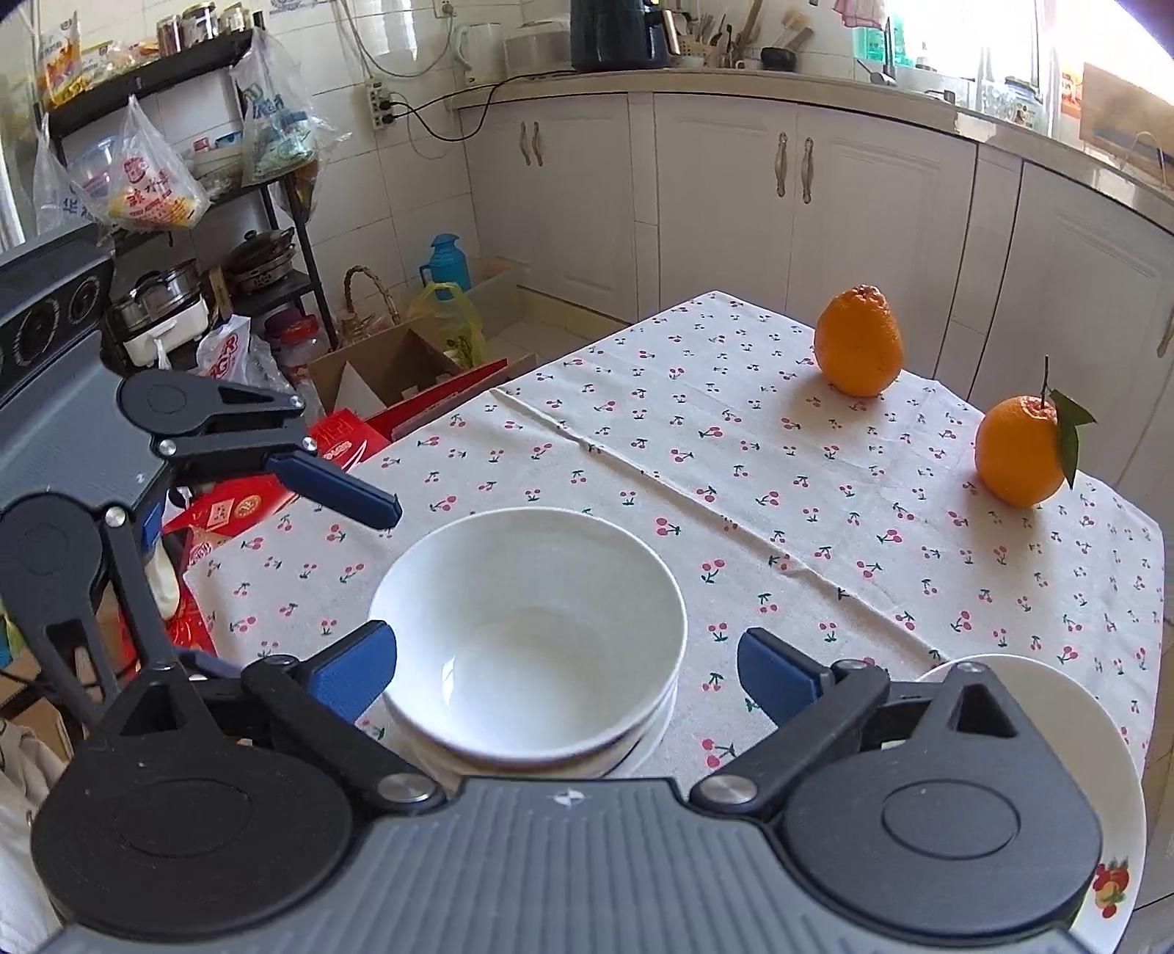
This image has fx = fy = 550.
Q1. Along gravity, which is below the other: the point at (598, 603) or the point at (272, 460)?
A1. the point at (598, 603)

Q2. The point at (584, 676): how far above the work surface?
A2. approx. 0.075 m

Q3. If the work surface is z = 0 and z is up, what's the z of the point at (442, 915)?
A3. approx. 0.197 m

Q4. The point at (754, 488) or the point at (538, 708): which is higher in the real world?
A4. the point at (538, 708)

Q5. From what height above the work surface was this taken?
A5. approx. 0.246 m

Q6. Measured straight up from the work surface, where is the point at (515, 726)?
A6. approx. 0.073 m

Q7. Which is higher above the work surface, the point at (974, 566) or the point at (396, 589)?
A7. the point at (396, 589)

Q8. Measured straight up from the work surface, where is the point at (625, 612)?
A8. approx. 0.087 m

